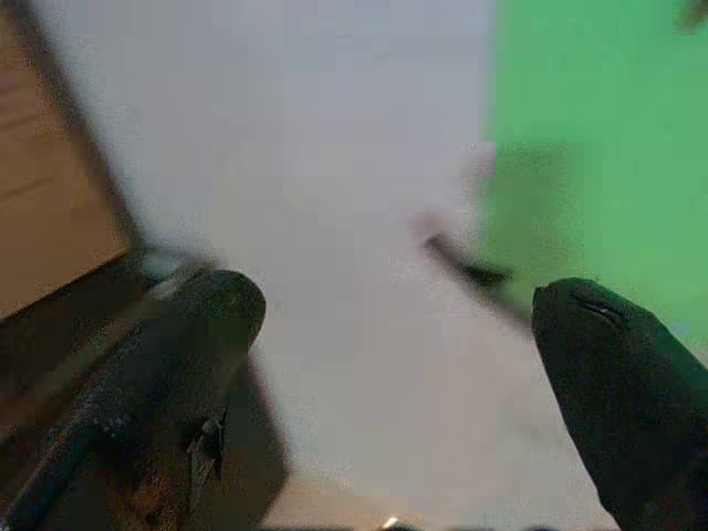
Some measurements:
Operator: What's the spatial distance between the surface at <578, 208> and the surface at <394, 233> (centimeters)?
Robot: 17.5 centimeters
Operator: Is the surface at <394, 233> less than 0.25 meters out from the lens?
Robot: no
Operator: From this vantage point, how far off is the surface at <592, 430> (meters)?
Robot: 0.077 meters
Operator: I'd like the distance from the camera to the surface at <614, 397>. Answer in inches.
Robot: 2.8 inches
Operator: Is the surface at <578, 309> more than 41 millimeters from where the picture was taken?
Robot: yes
